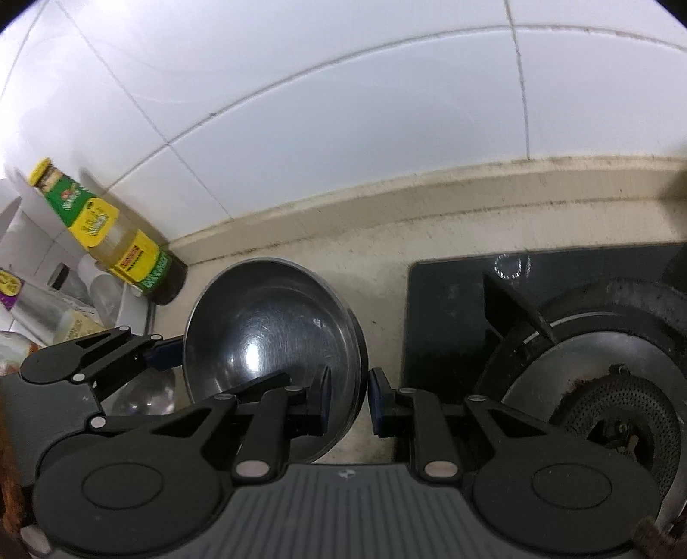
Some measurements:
point (441, 347) depth estimate: 22 cm.
farther from lens, point (192, 272) or point (208, 119): Point (192, 272).
Euclidean point (545, 416)–point (441, 347): 9 cm.
deeper object, point (287, 201) vs point (545, 416): Point (287, 201).
point (438, 262) vs point (102, 309) closest: Point (438, 262).
direct distance point (208, 119)–point (102, 309): 31 cm.
